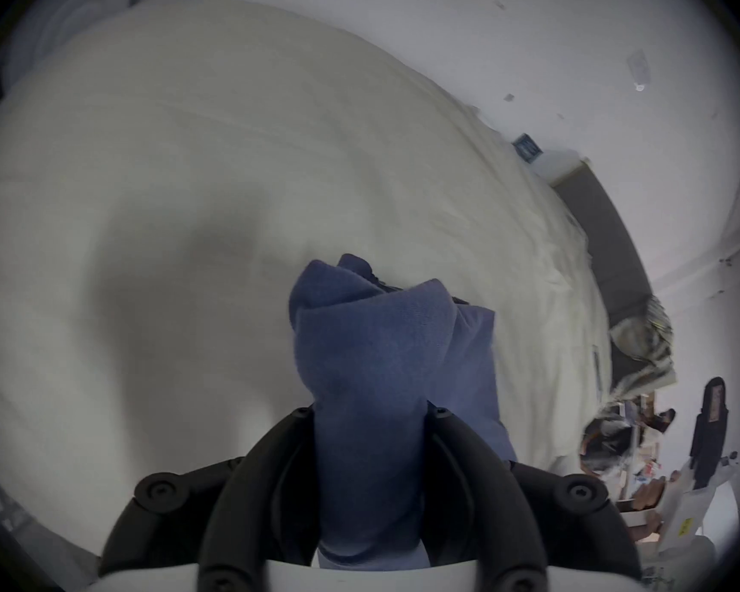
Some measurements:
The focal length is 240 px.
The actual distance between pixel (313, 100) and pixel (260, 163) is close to 5.4 inches.
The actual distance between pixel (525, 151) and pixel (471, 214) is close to 44.6 inches.
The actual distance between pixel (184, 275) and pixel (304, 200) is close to 4.2 inches.
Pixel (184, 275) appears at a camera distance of 4.7 inches.
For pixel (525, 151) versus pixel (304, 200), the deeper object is pixel (525, 151).
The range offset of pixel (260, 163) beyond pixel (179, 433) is 2.9 inches.
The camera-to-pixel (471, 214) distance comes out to 12.5 inches.
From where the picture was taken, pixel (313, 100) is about 8.7 inches away.
